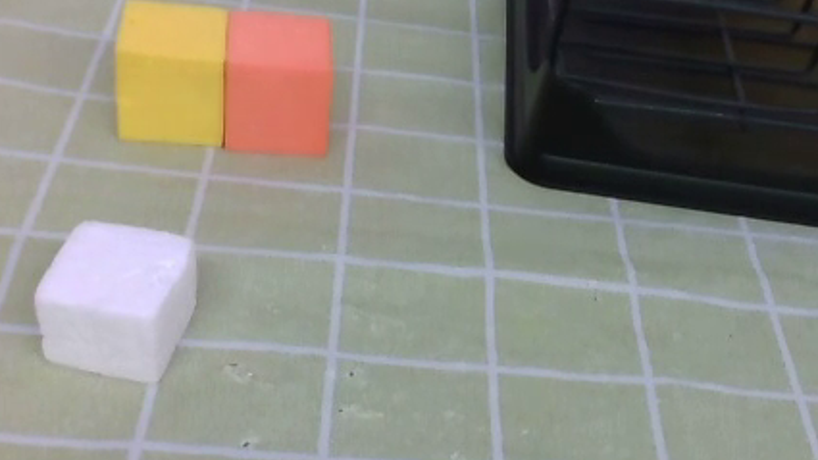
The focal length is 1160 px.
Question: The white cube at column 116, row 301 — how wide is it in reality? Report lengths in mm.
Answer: I'd put it at 43 mm.

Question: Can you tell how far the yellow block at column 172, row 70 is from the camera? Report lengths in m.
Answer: 0.399 m from the camera.

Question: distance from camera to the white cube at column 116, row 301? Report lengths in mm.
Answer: That's 319 mm.

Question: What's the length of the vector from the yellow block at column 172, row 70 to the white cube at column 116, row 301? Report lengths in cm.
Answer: Somewhere around 11.4 cm.

